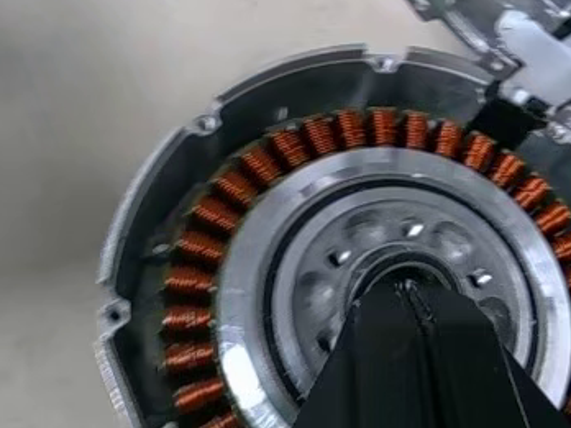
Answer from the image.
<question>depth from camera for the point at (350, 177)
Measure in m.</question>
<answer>It's roughly 0.111 metres from the lens.</answer>
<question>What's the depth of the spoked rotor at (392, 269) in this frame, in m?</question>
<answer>0.106 metres from the camera.</answer>
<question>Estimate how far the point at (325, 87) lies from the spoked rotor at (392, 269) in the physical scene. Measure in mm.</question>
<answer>Roughly 35 millimetres.</answer>
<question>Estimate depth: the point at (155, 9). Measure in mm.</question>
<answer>148 millimetres from the camera.</answer>
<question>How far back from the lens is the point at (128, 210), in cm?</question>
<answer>The depth is 9.9 centimetres.</answer>
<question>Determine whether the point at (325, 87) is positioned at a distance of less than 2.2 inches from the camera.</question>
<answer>no</answer>
